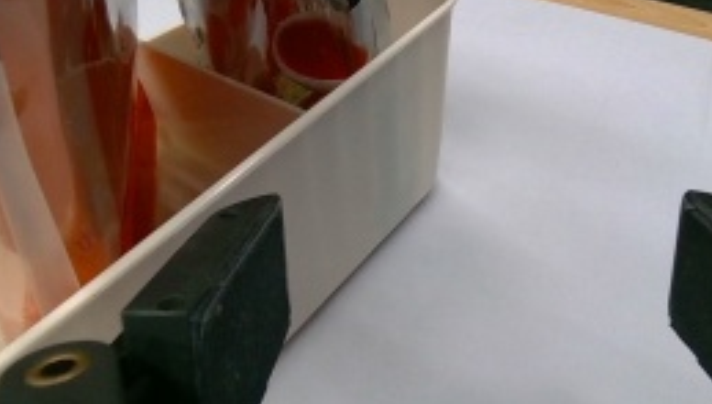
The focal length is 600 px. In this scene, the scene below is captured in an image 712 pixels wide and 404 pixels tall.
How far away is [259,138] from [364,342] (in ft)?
0.28

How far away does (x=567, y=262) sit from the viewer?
229 mm

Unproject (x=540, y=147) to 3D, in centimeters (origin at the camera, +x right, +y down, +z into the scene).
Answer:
(8.9, -2.6, 27.9)

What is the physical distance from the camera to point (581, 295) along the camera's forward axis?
218mm

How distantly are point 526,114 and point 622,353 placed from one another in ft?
0.45

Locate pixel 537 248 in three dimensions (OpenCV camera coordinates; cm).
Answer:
(7.4, 1.9, 23.6)

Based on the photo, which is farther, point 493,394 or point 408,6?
point 408,6

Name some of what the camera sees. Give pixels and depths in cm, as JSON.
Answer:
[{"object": "bin wall", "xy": [356, 191], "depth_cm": 19.8}]

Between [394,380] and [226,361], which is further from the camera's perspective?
[394,380]

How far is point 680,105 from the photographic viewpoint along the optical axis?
0.951 ft

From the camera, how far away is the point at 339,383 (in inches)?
8.06

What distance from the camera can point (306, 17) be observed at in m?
0.20

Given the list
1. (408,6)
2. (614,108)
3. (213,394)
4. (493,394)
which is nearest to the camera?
(213,394)

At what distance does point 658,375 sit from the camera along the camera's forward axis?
0.631 ft

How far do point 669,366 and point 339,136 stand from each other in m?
0.14

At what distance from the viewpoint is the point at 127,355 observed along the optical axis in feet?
0.22

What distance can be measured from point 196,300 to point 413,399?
0.475ft

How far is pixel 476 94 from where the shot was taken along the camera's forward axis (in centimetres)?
31.3
